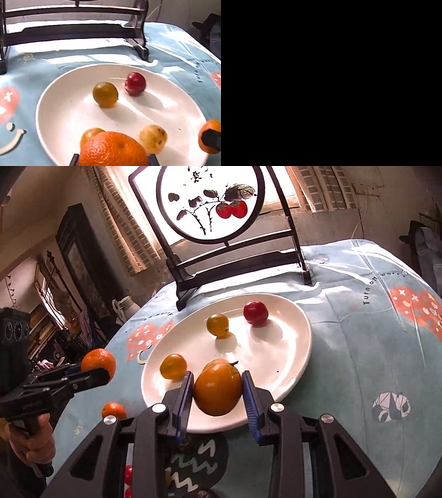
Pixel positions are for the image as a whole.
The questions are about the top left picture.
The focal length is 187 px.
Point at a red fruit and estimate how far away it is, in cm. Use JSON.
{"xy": [135, 83], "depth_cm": 31.8}
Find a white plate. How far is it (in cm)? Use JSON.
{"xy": [68, 124], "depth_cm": 26.3}
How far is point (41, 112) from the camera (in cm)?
24.0
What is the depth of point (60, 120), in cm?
26.2
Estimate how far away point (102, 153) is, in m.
0.10
